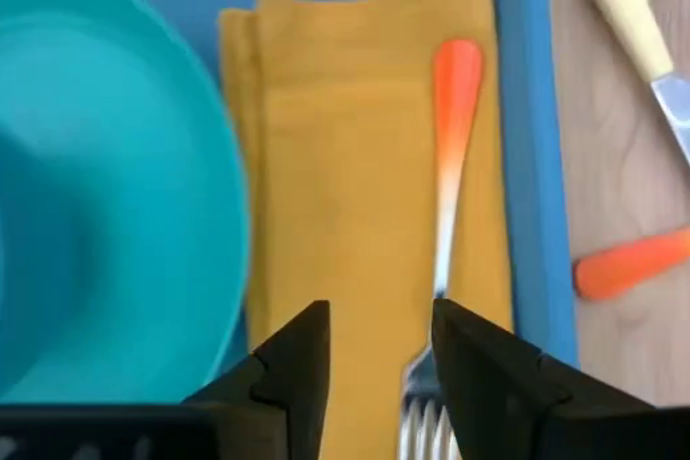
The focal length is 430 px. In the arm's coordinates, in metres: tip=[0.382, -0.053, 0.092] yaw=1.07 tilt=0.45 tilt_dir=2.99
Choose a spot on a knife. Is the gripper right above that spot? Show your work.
Knife: at (680, 95)
Where the gripper would land: (392, 294)
Gap right in the image ≈ 0.121 m
Gap up in the image ≈ 0.085 m
Image right, in the arm's axes = (cos(yaw), sin(yaw)) = (cos(1.07), sin(1.07)) = (0.480, 0.877)
Image up, in the arm's axes = (-sin(yaw), cos(yaw)) = (-0.877, 0.480)
Move = gap right × image right + gap up × image up = 0.121 × (0.480, 0.877) + 0.085 × (-0.877, 0.480) = (-0.016, 0.147) m
Target = tip + move = (0.382, -0.053) + (-0.016, 0.147) = (0.366, 0.094) m
Distance to move = √((-0.016)² + 0.147²) = 0.148 m
Lined up (within 0.02 m)? 0.148 ≥ 0.02, so no
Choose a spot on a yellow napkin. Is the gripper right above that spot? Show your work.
Yellow napkin: at (328, 79)
Where the gripper would land: (392, 294)
Gap right in the image ≈ -0.029 m
Gap up in the image ≈ 0.099 m
Image right, in the arm's axes = (cos(yaw), sin(yaw)) = (cos(1.07), sin(1.07)) = (0.480, 0.877)
Image up, in the arm's axes = (-sin(yaw), cos(yaw)) = (-0.877, 0.480)
Move = gap right × image right + gap up × image up = -0.029 × (0.480, 0.877) + 0.099 × (-0.877, 0.480) = (-0.101, 0.022) m
Target = tip + move = (0.382, -0.053) + (-0.101, 0.022) = (0.281, -0.031) m
Distance to move = √((-0.101)² + 0.022²) = 0.103 m
Lined up (within 0.02 m)? 0.103 ≥ 0.02, so no
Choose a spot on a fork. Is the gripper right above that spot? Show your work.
Fork: at (425, 439)
Where the gripper would land: (392, 294)
Gap right in the image ≈ 0.014 m
Gap up in the image ≈ -0.062 m
Image right, in the arm's axes = (cos(yaw), sin(yaw)) = (cos(1.07), sin(1.07)) = (0.480, 0.877)
Image up, in the arm's axes = (-sin(yaw), cos(yaw)) = (-0.877, 0.480)
Move = gap right × image right + gap up × image up = 0.014 × (0.480, 0.877) + (-0.062) × (-0.877, 0.480) = (0.061, -0.017) m
Target = tip + move = (0.382, -0.053) + (0.061, -0.017) = (0.443, -0.070) m
Distance to move = √(0.061² + (-0.017)²) = 0.063 m
Lined up (within 0.02 m)? 0.063 ≥ 0.02, so no
